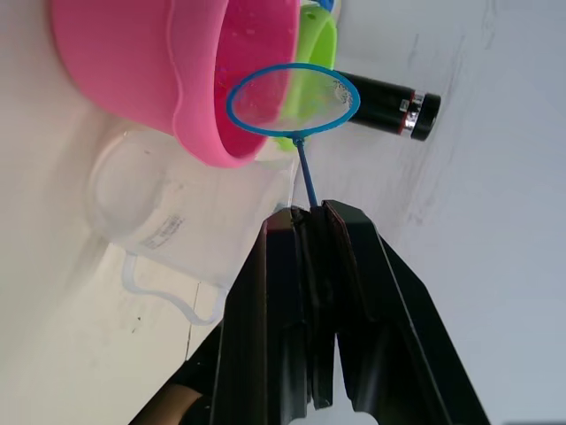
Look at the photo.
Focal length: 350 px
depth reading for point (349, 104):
18.1 centimeters
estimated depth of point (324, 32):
29.1 centimeters
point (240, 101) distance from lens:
15.1 centimeters
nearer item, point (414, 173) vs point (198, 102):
Point (198, 102)
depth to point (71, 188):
22.4 centimeters
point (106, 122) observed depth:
23.1 centimeters
